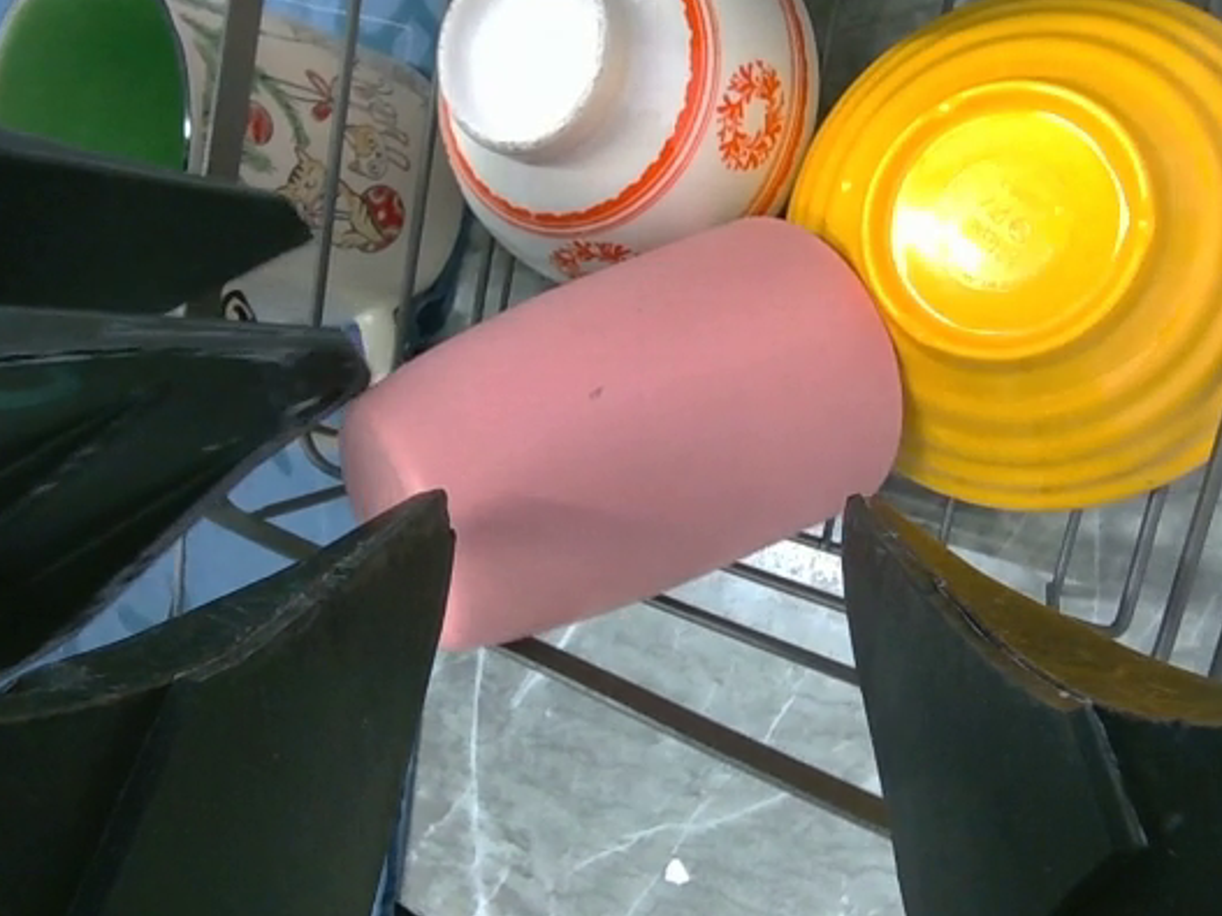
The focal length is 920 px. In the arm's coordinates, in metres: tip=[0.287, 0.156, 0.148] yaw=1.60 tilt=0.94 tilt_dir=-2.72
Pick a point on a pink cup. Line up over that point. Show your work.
Pink cup: pixel (608, 423)
Spot straight below the gripper: (750, 489)
Gap right in the image ≈ -0.021 m
Gap up in the image ≈ 0.014 m
Image right, in the arm's axes = (cos(yaw), sin(yaw)) = (cos(1.60), sin(1.60)) = (-0.029, 1.000)
Image up, in the arm's axes = (-sin(yaw), cos(yaw)) = (-1.000, -0.029)
Move = gap right · image right + gap up · image up = -0.021 · (-0.029, 1.000) + 0.014 · (-1.000, -0.029) = (-0.013, -0.021) m
New position = tip + move = (0.287, 0.156) + (-0.013, -0.021) = (0.274, 0.135) m
Distance to move = √((-0.013)² + (-0.021)²) = 0.025 m
Lined up before the move (within 0.02 m)? 0.025 ≥ 0.02, so no
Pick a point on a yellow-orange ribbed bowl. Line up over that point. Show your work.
Yellow-orange ribbed bowl: pixel (1051, 235)
Spot straight below the gripper: (750, 489)
Gap right in the image ≈ 0.055 m
Gap up in the image ≈ 0.050 m
Image right, in the arm's axes = (cos(yaw), sin(yaw)) = (cos(1.60), sin(1.60)) = (-0.029, 1.000)
Image up, in the arm's axes = (-sin(yaw), cos(yaw)) = (-1.000, -0.029)
Move = gap right · image right + gap up · image up = 0.055 · (-0.029, 1.000) + 0.050 · (-1.000, -0.029) = (-0.052, 0.054) m
New position = tip + move = (0.287, 0.156) + (-0.052, 0.054) = (0.235, 0.210) m
Distance to move = √((-0.052)² + 0.054²) = 0.075 m
Lined up before the move (within 0.02 m)? 0.075 ≥ 0.02, so no
